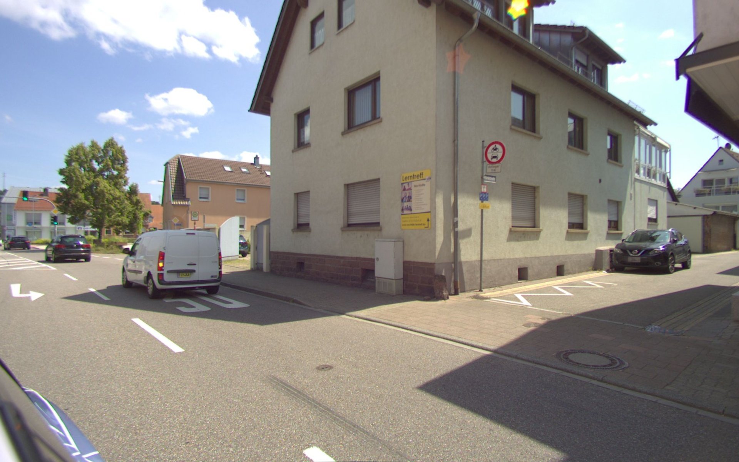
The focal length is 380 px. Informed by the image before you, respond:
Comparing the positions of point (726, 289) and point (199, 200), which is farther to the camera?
point (199, 200)

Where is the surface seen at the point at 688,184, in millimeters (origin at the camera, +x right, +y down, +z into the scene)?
(33964, -4589, 40114)

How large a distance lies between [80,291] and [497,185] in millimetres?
12136

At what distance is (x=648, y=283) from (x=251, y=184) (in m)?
35.7

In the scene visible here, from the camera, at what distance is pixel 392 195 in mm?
10173

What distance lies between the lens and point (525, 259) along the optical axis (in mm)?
11448

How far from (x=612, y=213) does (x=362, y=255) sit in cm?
1197

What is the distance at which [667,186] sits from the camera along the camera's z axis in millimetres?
21432

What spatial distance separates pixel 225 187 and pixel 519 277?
33.8 meters

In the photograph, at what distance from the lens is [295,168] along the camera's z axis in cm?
1428

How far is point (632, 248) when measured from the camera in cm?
1397

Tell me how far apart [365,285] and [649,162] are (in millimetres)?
17104

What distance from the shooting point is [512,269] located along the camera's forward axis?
10910 mm

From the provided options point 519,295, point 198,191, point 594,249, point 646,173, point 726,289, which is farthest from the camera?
point 198,191

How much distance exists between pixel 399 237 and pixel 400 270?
869 mm

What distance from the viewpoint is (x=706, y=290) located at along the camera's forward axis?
9.76 m

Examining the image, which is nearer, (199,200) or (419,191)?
(419,191)

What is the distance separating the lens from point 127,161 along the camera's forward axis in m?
39.9

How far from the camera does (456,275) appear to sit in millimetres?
9307

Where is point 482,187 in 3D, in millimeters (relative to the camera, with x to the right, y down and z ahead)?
(2950, -1014, 9508)

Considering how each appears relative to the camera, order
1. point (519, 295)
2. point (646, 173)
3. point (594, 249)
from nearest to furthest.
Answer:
point (519, 295), point (594, 249), point (646, 173)

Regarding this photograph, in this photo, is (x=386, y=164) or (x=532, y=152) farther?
(x=532, y=152)

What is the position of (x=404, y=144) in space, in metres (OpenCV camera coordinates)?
(1.05, -2.10, 9.82)
